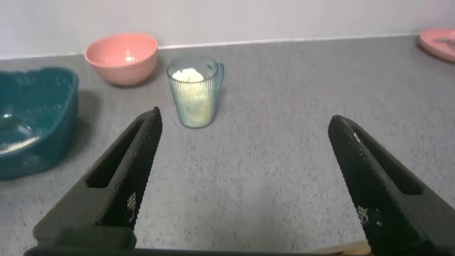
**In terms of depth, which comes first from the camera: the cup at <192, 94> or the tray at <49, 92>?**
The cup

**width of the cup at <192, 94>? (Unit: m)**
0.079 meters

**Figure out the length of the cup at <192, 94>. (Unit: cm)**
12.8 centimeters

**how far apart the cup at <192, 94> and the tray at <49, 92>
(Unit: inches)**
11.4 inches

